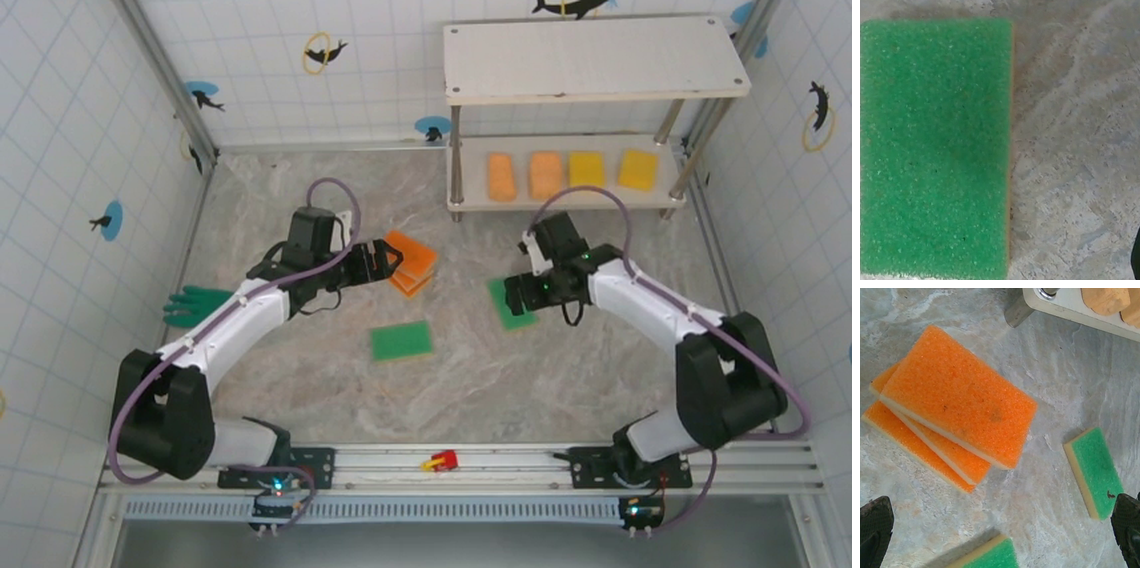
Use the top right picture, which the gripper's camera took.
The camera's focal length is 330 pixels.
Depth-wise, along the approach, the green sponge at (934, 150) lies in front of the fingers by 6 cm.
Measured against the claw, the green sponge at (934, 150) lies left.
